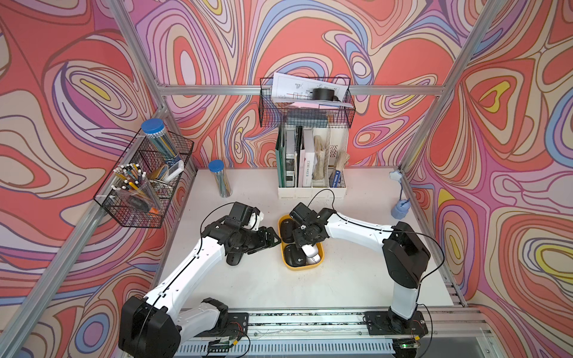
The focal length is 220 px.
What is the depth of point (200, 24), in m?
0.757
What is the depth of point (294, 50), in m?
0.827
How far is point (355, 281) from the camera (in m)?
0.858
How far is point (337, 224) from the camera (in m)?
0.606
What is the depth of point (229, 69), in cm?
87.5
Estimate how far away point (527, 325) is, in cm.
62.2
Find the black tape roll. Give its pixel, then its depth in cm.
(318, 94), 84.0 cm
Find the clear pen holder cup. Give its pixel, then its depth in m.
(129, 179), 0.612 m
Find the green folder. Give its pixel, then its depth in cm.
(280, 150), 88.3 cm
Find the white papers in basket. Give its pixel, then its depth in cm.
(284, 86), 86.9 cm
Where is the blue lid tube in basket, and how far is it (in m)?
(154, 129), 0.706 m
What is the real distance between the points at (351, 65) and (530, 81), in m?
0.532
